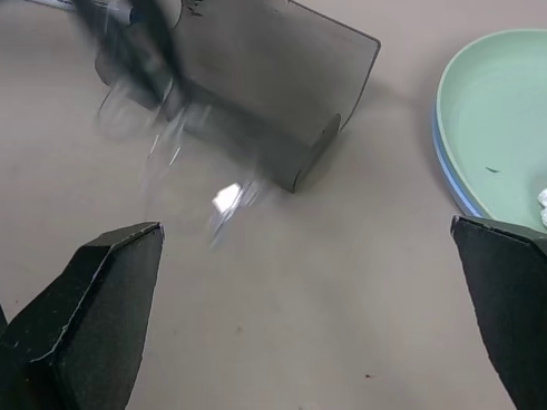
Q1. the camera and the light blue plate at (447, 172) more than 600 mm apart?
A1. Nope

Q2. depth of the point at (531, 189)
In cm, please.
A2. 26.0 cm

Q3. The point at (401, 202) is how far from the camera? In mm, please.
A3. 253 mm

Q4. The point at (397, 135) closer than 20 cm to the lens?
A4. Nope

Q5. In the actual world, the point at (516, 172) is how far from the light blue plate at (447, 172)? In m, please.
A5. 0.052 m

